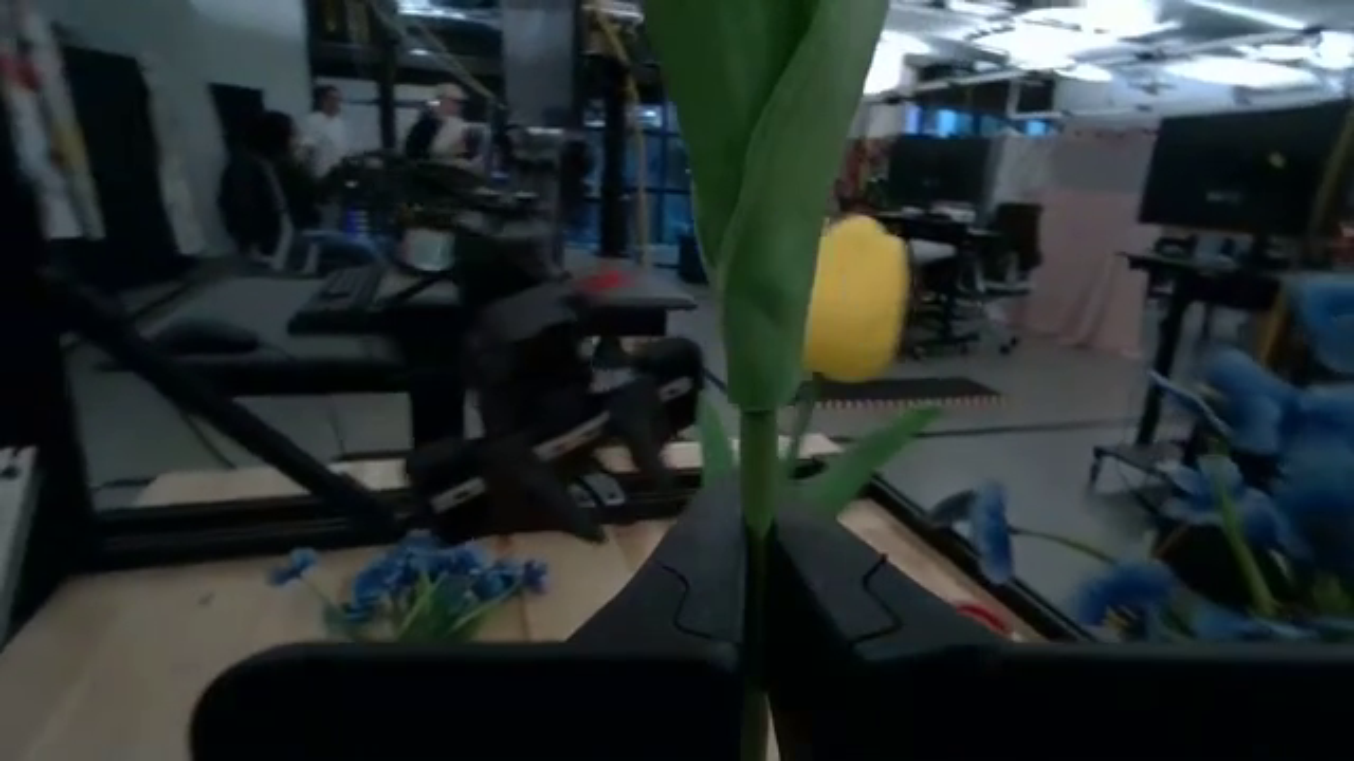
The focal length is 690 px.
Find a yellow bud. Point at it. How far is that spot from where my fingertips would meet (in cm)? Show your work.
Where the fingertips would meet: pixel (751, 499), depth ≈ 10.9 cm
Yellow bud: pixel (862, 277), depth ≈ 19.1 cm
Forward = object depth - fingertip depth = 19.1 - 10.9 = 8.2 cm
Right of the fingertips ≈ 3.9 cm
Down from the fingertips ≈ -4.8 cm
Total distance = sqrt(forward^2 + right^2 + down^2) = sqrt(8.2^2 + 3.9^2 + (-4.8)^2) = 10.3 cm
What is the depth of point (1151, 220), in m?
2.650
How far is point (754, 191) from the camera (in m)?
0.079
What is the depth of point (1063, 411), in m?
3.688
